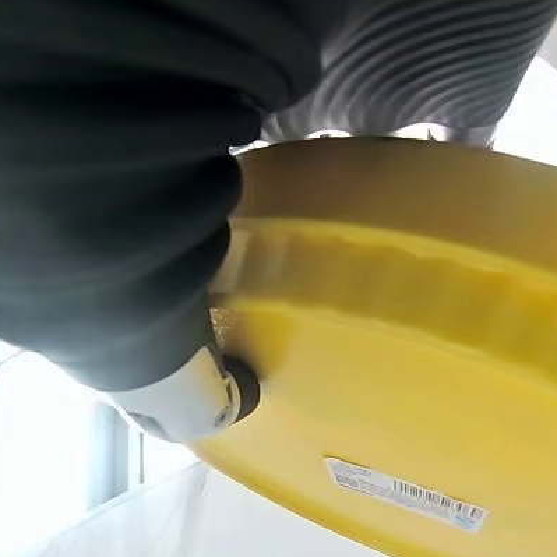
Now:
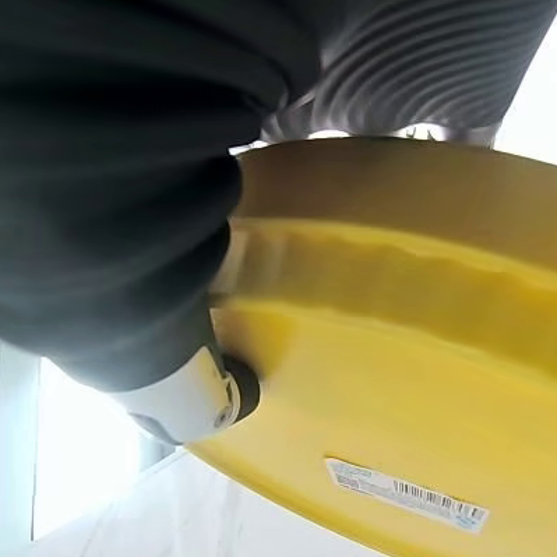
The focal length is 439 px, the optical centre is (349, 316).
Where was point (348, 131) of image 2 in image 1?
moved
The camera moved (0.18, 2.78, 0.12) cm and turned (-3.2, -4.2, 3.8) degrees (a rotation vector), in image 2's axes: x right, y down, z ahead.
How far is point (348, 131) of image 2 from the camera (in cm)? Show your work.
Match in image 1: it moved, so can't triangulate
Estimated depth: about 8.5 cm
